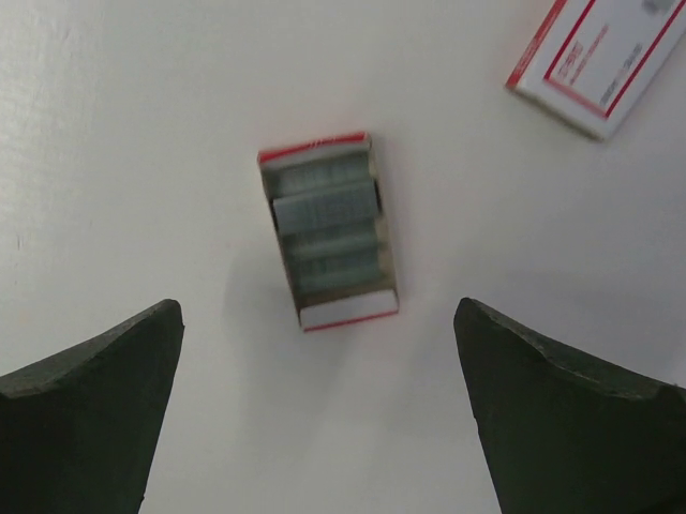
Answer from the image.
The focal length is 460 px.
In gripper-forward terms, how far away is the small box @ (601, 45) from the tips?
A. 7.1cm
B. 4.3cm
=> A
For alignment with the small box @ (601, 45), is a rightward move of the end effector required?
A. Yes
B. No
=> A
